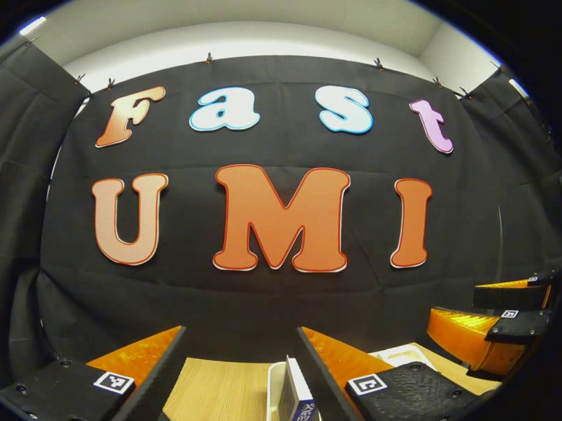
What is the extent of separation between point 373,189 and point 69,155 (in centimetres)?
114.6

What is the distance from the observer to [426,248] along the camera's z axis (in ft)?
1.890

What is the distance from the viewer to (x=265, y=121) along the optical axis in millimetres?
626

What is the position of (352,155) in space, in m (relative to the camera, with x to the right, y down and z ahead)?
(0.219, -0.187, 0.633)

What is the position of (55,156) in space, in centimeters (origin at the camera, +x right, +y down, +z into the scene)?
(-95.2, -31.6, 56.8)

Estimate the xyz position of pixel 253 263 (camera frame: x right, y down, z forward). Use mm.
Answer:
(-68, 155, 553)

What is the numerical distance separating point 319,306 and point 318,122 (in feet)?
2.020

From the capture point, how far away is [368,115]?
0.655 meters

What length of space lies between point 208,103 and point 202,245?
1.678 ft

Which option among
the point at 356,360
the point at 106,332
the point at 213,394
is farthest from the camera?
the point at 106,332

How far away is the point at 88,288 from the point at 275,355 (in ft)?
2.295

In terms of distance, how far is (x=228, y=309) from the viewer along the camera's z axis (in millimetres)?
544

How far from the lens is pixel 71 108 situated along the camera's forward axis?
58.7 cm

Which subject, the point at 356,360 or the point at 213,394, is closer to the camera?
the point at 356,360

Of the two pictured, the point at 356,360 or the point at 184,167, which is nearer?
the point at 356,360

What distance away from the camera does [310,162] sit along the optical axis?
60.9 centimetres

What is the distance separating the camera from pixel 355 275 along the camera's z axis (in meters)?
0.590

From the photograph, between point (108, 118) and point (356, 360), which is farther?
point (108, 118)

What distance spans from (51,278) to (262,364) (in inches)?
36.25

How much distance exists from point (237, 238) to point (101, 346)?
757mm

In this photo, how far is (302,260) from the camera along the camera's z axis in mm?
565

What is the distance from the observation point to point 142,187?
556 mm

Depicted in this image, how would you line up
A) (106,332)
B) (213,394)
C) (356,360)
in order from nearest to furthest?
(356,360), (213,394), (106,332)
